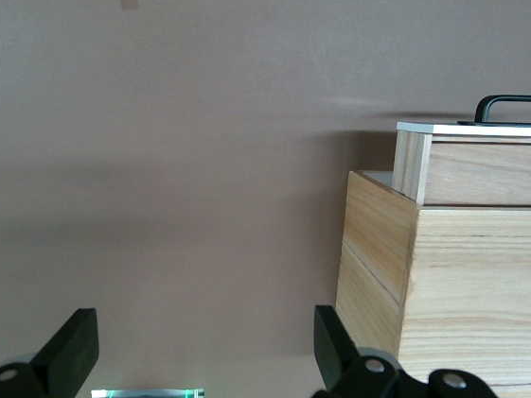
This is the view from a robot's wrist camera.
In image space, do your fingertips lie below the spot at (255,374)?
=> No
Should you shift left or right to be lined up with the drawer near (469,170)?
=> Right
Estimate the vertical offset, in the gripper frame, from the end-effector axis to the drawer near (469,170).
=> Up 4.3 cm
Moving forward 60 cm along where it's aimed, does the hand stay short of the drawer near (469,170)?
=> No
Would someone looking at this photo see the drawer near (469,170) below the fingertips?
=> No
